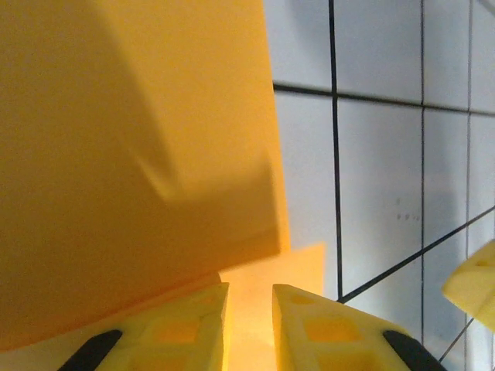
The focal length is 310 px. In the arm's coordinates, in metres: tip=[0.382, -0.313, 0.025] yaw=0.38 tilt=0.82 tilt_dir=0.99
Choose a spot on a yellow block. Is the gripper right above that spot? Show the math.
Yellow block: pixel (469, 286)
Where the gripper would land: (222, 286)
Gap right in the image ≈ 0.101 m
Gap up in the image ≈ -0.011 m
Image right, in the arm's axes = (cos(yaw), sin(yaw)) = (cos(0.38), sin(0.38)) = (0.929, 0.371)
Image up, in the arm's axes = (-sin(yaw), cos(yaw)) = (-0.371, 0.929)
Move = gap right × image right + gap up × image up = 0.101 × (0.929, 0.371) + (-0.011) × (-0.371, 0.929) = (0.098, 0.027) m
New position = tip + move = (0.382, -0.313) + (0.098, 0.027) = (0.480, -0.286) m
Length of the move = √(0.098² + 0.027²) = 0.102 m
Lined up (within 0.02 m)? 0.102 ≥ 0.02, so no
